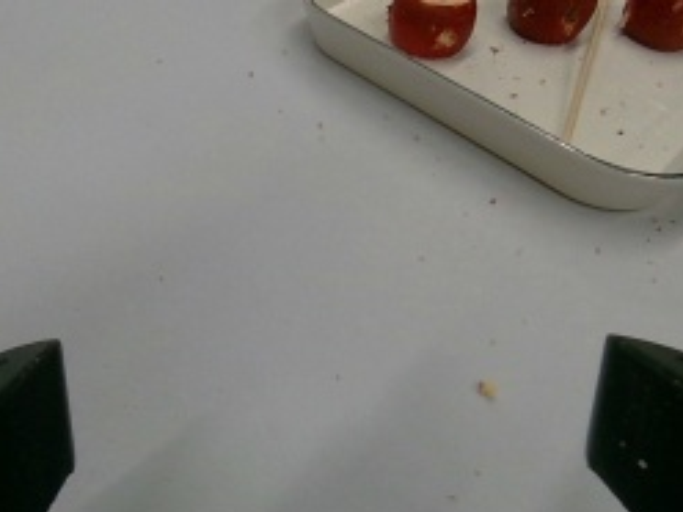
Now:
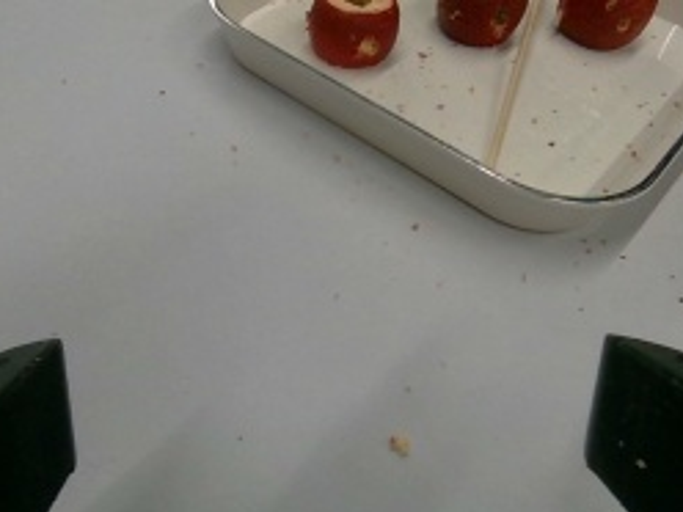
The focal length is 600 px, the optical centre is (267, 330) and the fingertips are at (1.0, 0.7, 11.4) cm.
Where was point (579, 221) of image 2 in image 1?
[651, 200]
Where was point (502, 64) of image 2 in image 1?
[571, 60]
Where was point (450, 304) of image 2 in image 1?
[527, 270]
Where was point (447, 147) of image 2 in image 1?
[525, 122]
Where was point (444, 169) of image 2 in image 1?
[521, 147]
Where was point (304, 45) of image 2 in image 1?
[384, 35]
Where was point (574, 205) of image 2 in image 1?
[649, 180]
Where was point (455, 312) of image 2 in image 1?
[533, 278]
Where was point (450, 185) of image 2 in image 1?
[526, 165]
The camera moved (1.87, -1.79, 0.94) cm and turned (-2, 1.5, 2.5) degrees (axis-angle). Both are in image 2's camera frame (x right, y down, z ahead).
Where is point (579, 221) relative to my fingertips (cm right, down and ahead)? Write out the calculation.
Match in image 1: (651, 200)
Lens distortion: small
Corrected for the turn = (651, 200) rotated by (2, -1.5, -2.5) degrees = (626, 164)
Disparity in y = 164 - 221 = -57 px
Pixels from centre = 164 - 330 = -166 px
Depth = (focal length * move down - pixels from centre * move ahead) / disparity = (600 * (-1.79) - (-166) * 0.94) / (-57) = (-1074 - (-156.04)) / (-57) = -917.96 / (-57) = 16.1 cm
Right of the camera = (x - centre x) * depth / focal length = (579 - 267) * 16.1 / 600 = 8.4 cm
Down from the camera = (y - centre y) * depth / focal length = (221 - 330) * 16.1 / 600 = -2.9 cm
From the fingertips = (right, down, depth) - fingertips = (8.4, -2.9, 16.1) - (1.0, 0.7, 11.4) = (7.4, -3.6, 4.7) cm
Between the fingers? no
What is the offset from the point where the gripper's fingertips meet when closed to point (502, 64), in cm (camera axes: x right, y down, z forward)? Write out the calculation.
Match in image 1: (571, 60)
Lens distortion: small
Corrected for the turn = (571, 60) rotated by (2, -1.5, -2.5) degrees = (544, 25)
Disparity in x = 544 - 502 = 42 px
Pixels from centre = 544 - 267 = 277 px
Depth = (focal length * move right - pixels from centre * move ahead) / disparity = (600 * 1.87 - 277 * 0.94) / 42 = (1122 - 260.38) / 42 = 861.62 / 42 = 20.5 cm
Right of the camera = (x - centre x) * depth / focal length = (502 - 267) * 20.5 / 600 = 8.0 cm
Down from the camera = (y - centre y) * depth / focal length = (64 - 330) * 20.5 / 600 = -9.1 cm
From the fingertips = (right, down, depth) - fingertips = (8.0, -9.1, 20.5) - (1.0, 0.7, 11.4) = (7.0, -9.8, 9.1) cm
Between the fingers? no
